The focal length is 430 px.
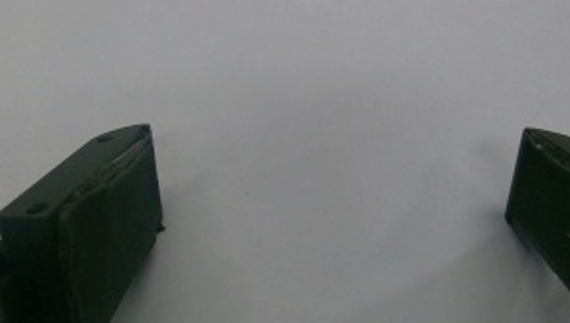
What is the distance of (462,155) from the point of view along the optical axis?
0.376 feet

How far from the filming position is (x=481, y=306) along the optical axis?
0.306 feet

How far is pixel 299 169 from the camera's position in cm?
11.3

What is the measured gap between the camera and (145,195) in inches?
3.49

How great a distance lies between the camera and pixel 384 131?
0.12 meters

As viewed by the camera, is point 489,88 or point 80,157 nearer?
point 80,157

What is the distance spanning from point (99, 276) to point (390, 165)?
7.4cm

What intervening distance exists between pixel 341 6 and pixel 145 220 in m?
0.10

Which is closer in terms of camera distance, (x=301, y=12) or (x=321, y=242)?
(x=321, y=242)

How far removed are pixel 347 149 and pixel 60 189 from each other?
7.1cm

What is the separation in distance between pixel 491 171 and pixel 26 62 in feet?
0.46

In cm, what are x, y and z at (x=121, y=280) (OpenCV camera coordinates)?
(-2.9, 2.1, 7.8)

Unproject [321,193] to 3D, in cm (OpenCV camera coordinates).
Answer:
(0.9, 0.8, 10.9)

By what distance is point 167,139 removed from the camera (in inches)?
4.71

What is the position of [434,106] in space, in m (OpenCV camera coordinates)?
(0.044, -0.016, 0.124)

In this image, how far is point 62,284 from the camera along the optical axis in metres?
0.06

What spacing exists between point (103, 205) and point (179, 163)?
0.04 meters

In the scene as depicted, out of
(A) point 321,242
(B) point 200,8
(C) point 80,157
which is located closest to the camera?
(C) point 80,157

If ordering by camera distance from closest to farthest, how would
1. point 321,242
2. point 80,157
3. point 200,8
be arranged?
point 80,157 < point 321,242 < point 200,8

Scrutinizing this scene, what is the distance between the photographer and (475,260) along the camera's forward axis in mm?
99

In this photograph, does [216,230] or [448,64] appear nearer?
[216,230]

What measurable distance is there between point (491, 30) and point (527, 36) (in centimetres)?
1.2

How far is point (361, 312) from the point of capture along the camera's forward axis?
0.09 metres
